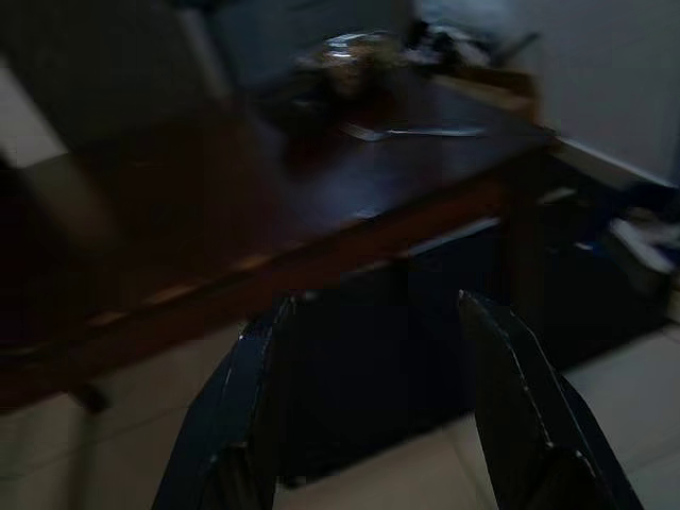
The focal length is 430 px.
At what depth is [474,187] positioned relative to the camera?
427mm

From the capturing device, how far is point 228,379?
7.7 centimetres

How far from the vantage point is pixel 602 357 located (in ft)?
3.056

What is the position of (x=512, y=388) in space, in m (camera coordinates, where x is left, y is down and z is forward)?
(-0.031, 0.025, 0.079)

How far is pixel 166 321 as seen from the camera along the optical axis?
0.413 meters

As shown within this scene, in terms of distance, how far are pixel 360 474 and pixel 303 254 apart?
646 millimetres

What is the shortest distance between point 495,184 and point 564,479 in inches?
15.75

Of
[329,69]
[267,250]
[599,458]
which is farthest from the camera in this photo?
[329,69]

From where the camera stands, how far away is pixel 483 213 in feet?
1.485

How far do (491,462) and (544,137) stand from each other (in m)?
0.411

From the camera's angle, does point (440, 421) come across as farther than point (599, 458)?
Yes

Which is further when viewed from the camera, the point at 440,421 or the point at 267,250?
the point at 440,421

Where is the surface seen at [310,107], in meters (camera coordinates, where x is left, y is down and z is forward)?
(0.044, -0.203, 0.600)

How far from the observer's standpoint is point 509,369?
0.267 feet

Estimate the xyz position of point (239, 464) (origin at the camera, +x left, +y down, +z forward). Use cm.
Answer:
(1.6, 3.3, 6.9)

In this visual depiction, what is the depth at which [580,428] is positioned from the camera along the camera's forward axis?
0.221 ft

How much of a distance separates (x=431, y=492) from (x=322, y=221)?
25.77 inches

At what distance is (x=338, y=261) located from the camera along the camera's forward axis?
0.434 m

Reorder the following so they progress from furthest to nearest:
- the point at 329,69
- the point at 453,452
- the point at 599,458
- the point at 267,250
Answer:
the point at 453,452 > the point at 329,69 > the point at 267,250 > the point at 599,458

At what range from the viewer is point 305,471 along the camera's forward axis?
909 mm

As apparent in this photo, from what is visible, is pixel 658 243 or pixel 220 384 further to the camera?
pixel 658 243

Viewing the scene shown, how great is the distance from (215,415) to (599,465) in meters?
0.058

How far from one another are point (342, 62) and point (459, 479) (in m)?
0.764
